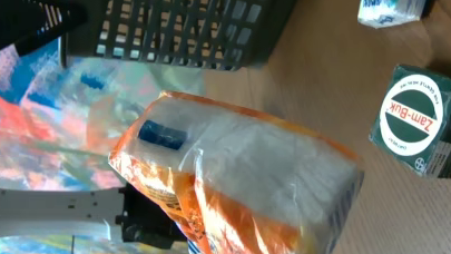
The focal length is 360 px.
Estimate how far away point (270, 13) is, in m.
0.50
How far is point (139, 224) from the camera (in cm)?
51.1
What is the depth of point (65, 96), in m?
1.03
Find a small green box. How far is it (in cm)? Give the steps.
Pixel: (432, 104)
Edge pixels: (409, 166), (443, 76)
Apparent size = √((443 − 409)² + (166 − 76)²) = 96 px
True size ≈ 6.2 cm
Depth = focal length × true size / apparent size = 360 × 6.2 / 96 = 23.2 cm
